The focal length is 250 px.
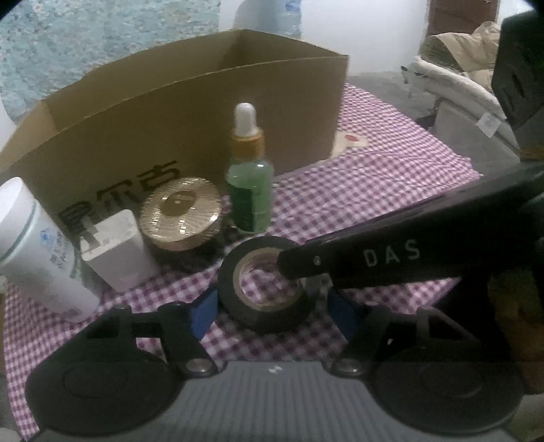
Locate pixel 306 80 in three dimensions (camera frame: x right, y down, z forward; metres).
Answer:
(0.026, -0.114, 0.170)

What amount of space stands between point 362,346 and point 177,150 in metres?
0.16

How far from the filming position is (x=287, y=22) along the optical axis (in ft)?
3.40

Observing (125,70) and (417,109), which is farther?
(417,109)

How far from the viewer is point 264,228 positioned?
0.19 meters

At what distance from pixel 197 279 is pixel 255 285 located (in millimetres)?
42

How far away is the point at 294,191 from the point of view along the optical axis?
0.22 metres

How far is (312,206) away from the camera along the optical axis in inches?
8.36

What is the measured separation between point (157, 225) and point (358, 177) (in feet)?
0.61

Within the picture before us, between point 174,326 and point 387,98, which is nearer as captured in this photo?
point 174,326

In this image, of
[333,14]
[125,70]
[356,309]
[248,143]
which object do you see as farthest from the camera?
[333,14]

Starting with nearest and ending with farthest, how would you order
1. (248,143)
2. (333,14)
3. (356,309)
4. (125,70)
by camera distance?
1. (356,309)
2. (248,143)
3. (125,70)
4. (333,14)

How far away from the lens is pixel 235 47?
0.30 m

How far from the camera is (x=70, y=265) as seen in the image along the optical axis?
0.409ft

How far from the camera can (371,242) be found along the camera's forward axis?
0.10 metres

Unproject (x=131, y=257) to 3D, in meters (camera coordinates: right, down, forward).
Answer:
(-0.092, 0.018, 0.147)

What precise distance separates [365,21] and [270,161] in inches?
82.50

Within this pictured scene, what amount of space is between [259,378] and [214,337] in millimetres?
99

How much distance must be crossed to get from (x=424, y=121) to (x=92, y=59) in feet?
4.79

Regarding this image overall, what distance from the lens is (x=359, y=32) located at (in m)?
1.46

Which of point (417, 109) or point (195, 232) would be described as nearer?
point (195, 232)

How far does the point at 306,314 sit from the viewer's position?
14.7 centimetres

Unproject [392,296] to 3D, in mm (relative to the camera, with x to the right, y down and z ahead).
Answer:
(84, 47, 163)
